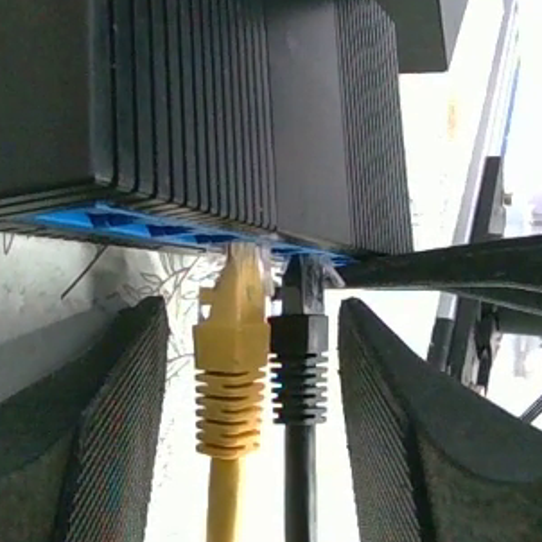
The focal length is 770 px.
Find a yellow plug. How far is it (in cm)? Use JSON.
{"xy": [230, 334], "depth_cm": 13.1}
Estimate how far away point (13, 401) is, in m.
0.09
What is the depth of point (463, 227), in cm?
48.4
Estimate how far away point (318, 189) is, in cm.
14.0
